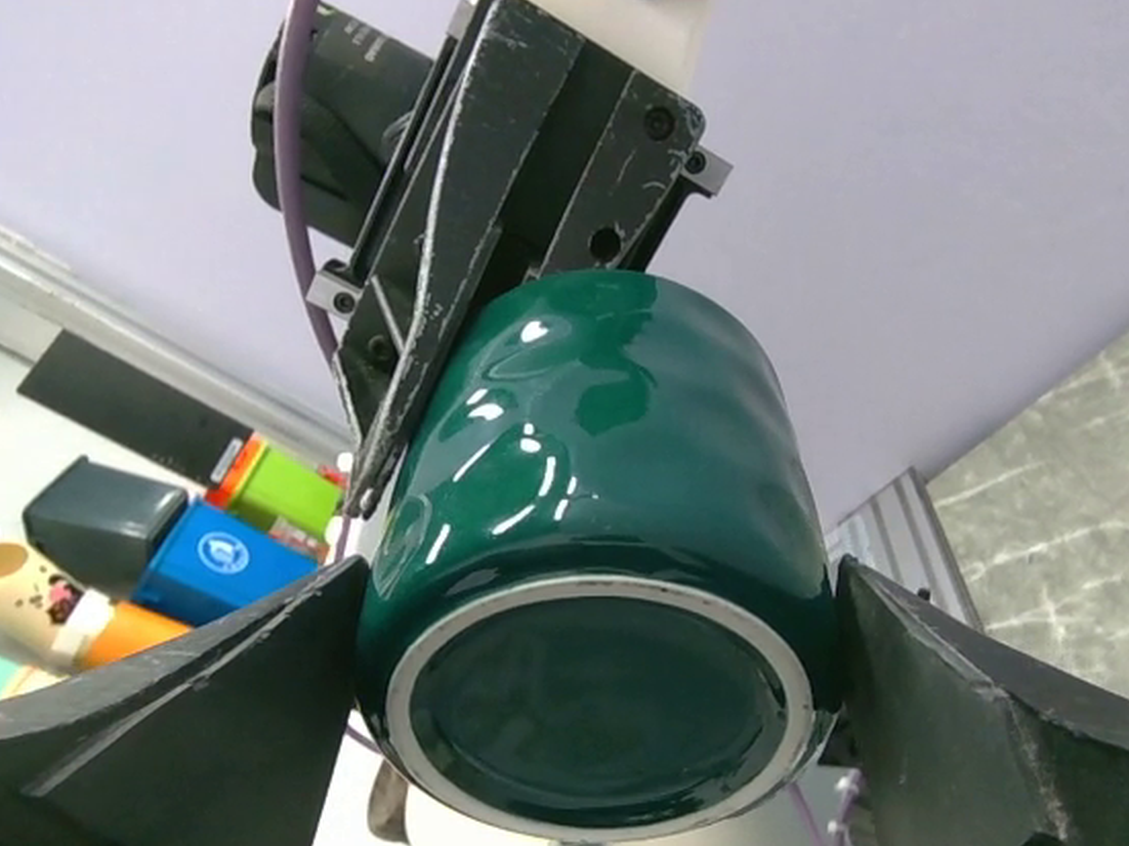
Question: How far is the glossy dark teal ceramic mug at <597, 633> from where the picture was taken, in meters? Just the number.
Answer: 0.120

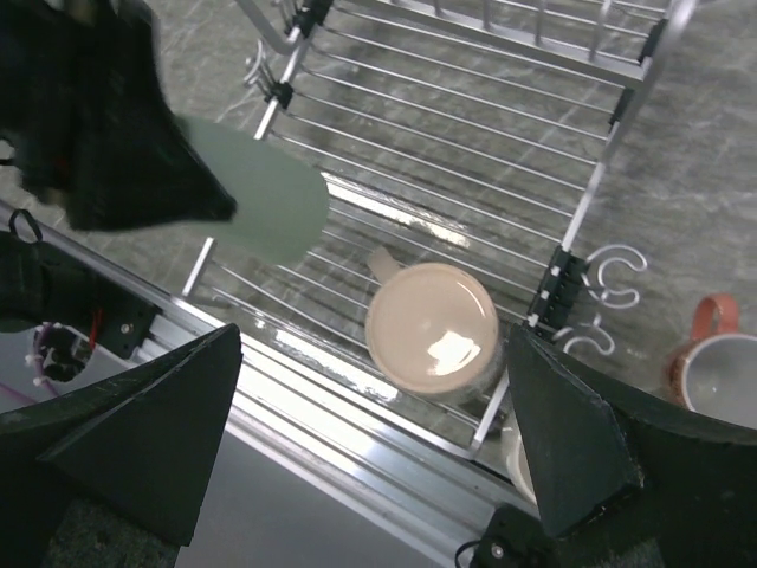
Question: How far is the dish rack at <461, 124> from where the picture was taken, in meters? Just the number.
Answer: 0.462

